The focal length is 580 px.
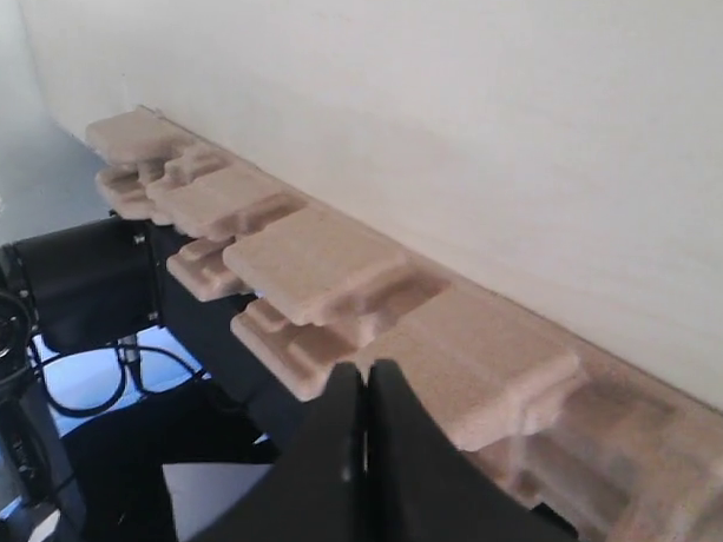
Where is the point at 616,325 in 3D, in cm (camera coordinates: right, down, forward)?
(7.7, 1.6, 17.7)

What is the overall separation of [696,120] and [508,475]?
0.125 metres

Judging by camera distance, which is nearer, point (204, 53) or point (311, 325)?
point (311, 325)

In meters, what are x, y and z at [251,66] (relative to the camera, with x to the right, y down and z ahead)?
(-0.059, -0.111, 0.312)

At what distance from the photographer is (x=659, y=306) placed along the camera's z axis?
164mm

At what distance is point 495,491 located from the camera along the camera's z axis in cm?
7.4

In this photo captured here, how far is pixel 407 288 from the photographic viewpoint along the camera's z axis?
243 mm

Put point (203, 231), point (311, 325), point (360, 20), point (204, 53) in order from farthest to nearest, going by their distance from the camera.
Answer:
point (204, 53) > point (203, 231) > point (311, 325) > point (360, 20)

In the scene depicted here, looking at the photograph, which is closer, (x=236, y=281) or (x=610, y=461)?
(x=610, y=461)

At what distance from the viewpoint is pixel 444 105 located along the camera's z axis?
209mm

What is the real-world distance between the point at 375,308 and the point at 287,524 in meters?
0.179

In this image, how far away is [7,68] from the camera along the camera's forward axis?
775mm

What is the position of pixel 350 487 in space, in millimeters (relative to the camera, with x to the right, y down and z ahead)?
(-1, 28, 76)

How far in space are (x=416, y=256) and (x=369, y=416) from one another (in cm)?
14.5

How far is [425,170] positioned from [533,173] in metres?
0.051

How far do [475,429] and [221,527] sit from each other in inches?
4.77

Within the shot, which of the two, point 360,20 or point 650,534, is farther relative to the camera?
point 360,20

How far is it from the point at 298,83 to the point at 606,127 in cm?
16.2

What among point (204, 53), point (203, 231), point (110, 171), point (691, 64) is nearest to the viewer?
point (691, 64)

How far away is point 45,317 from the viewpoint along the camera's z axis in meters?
0.437

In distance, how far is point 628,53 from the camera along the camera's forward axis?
15.2cm

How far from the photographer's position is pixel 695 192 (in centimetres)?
14.9

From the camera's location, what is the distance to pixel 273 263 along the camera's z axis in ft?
0.848
